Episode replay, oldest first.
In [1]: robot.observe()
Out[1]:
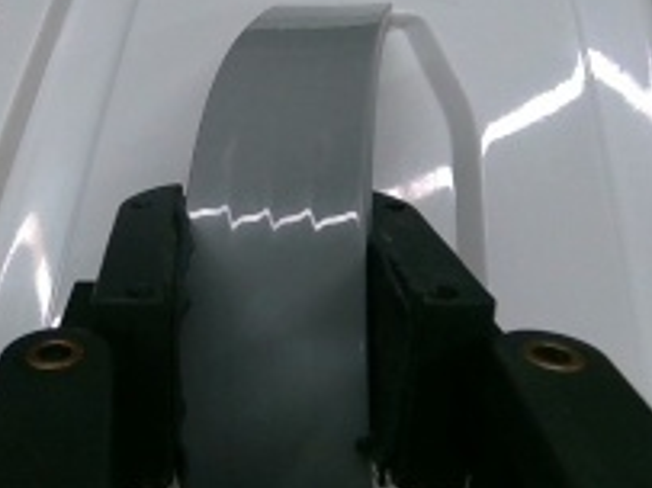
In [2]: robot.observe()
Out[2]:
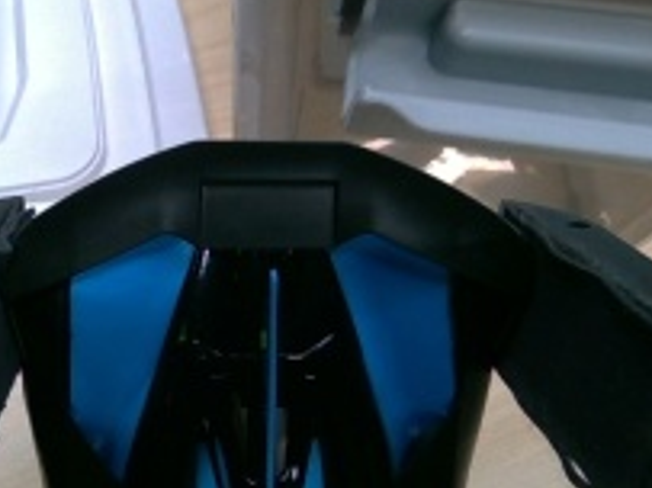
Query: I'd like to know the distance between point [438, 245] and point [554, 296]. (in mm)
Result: 15 mm
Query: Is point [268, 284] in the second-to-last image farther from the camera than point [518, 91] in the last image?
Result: no
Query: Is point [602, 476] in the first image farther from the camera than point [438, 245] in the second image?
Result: no
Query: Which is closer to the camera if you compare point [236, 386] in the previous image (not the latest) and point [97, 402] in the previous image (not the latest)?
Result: point [97, 402] in the previous image (not the latest)
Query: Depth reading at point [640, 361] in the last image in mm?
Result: 76 mm
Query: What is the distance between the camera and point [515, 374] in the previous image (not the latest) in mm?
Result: 72 mm
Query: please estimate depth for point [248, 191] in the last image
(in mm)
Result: 78 mm
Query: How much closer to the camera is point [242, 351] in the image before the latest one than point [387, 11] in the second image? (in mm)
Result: 40 mm
